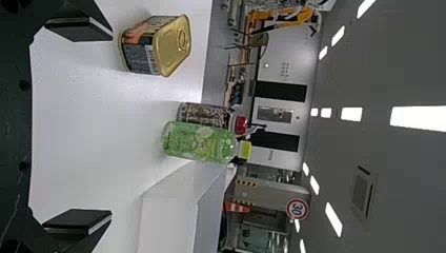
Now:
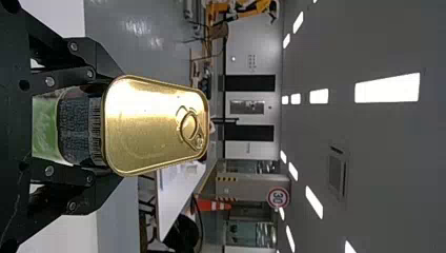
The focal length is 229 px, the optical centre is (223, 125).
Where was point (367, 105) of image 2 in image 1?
[404, 130]
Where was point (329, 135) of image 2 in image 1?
[358, 154]
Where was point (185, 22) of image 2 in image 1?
[228, 29]
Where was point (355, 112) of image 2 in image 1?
[389, 135]
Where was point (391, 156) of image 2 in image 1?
[424, 185]
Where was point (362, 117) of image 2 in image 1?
[396, 141]
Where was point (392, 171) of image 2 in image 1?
[423, 200]
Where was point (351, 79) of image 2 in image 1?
[389, 101]
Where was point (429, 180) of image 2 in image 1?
out of view
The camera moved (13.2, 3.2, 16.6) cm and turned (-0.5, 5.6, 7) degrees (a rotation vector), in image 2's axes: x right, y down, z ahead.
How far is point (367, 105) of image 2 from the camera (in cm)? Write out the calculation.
In image 1: (404, 130)
Lens distortion: small
Corrected for the turn = (404, 130) rotated by (0.5, -5.6, -7) degrees = (369, 108)
Shift in y = 108 - 105 = 3 px, too small to triangulate
Depth ~ 310.3 cm
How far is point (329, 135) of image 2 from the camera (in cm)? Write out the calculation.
In image 1: (358, 154)
Lens distortion: small
Corrected for the turn = (358, 154) rotated by (0.5, -5.6, -7) degrees = (332, 136)
Shift in x = 332 - 329 = 3 px, too small to triangulate
Depth ~ 429.7 cm
